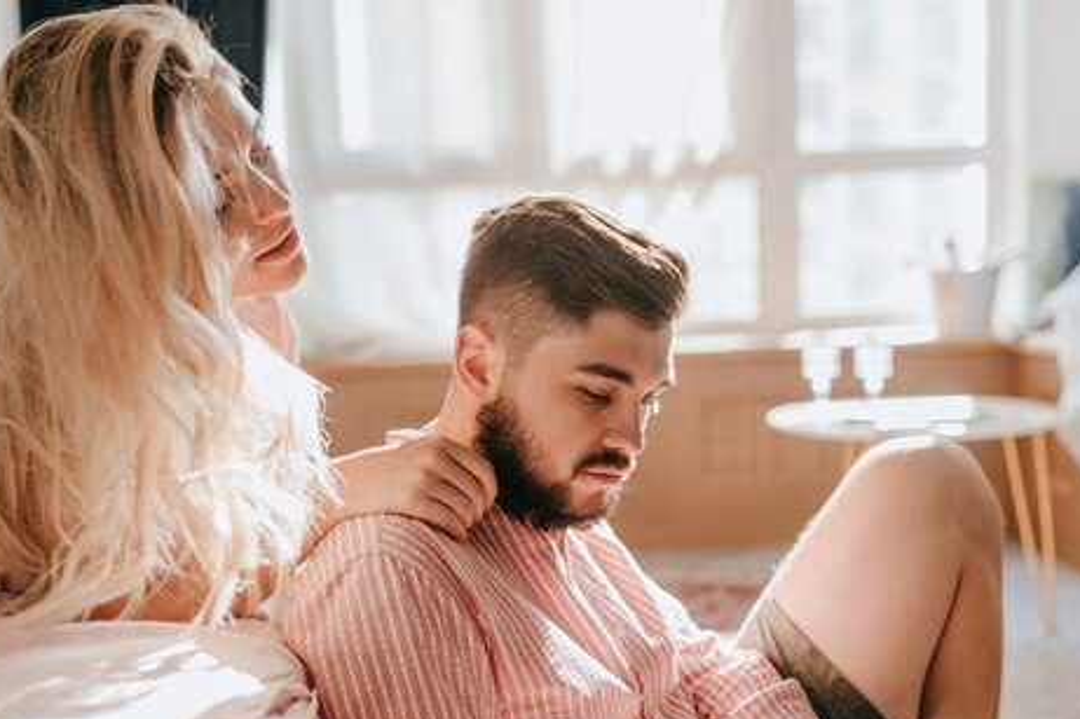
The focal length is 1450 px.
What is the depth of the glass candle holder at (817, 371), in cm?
327.5
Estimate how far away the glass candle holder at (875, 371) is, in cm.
326.6
